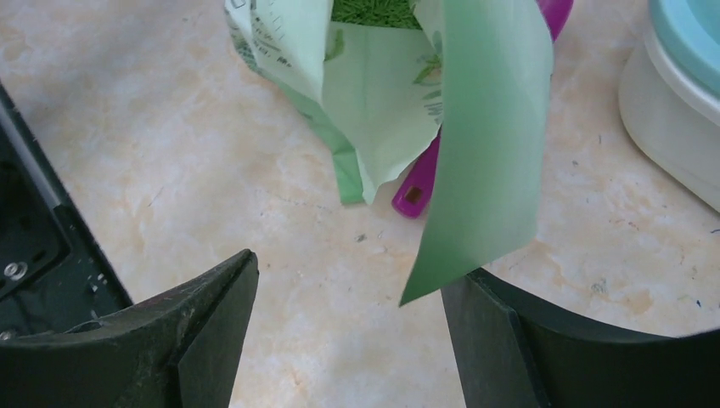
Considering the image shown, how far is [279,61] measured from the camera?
166 millimetres

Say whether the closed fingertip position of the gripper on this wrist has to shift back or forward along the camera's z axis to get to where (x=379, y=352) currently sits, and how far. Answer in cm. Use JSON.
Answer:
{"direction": "forward", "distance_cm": 10.5}

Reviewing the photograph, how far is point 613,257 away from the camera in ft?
0.854

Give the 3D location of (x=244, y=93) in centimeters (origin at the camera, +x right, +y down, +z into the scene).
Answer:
(-10.7, -10.5, 33.8)

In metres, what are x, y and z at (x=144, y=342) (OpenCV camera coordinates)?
(-0.041, 0.026, 0.069)

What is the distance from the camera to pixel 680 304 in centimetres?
24.6

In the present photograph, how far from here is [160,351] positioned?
74 mm

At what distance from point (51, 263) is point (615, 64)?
1.633 ft

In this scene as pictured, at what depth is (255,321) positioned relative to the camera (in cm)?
26.9

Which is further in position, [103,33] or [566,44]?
[103,33]

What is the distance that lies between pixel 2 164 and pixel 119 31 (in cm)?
17.0

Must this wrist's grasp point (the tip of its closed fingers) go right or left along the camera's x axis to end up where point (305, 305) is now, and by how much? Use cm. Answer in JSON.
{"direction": "left", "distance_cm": 3.6}

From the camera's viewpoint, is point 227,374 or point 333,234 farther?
point 333,234

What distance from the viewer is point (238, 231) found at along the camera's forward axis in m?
0.294

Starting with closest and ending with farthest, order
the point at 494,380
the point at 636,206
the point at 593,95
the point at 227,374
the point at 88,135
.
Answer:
the point at 494,380 < the point at 227,374 < the point at 636,206 < the point at 593,95 < the point at 88,135

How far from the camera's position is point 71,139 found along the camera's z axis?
33.9 centimetres

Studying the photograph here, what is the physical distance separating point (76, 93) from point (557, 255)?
45.6 centimetres

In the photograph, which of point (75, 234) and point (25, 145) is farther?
point (25, 145)

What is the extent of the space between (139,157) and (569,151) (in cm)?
36.5

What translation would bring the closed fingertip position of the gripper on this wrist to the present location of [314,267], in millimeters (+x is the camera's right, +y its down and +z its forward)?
(-31, 26, 129)

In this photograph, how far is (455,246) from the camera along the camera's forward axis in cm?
11.0

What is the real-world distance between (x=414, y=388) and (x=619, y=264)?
0.554 feet

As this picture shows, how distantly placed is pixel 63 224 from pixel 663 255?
47.1cm

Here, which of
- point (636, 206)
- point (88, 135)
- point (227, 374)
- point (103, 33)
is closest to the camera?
point (227, 374)

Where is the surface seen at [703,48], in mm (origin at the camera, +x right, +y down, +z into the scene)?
(179, -83, 190)

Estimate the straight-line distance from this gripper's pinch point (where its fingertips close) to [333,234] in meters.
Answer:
0.137

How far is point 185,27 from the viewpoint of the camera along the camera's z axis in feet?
1.221
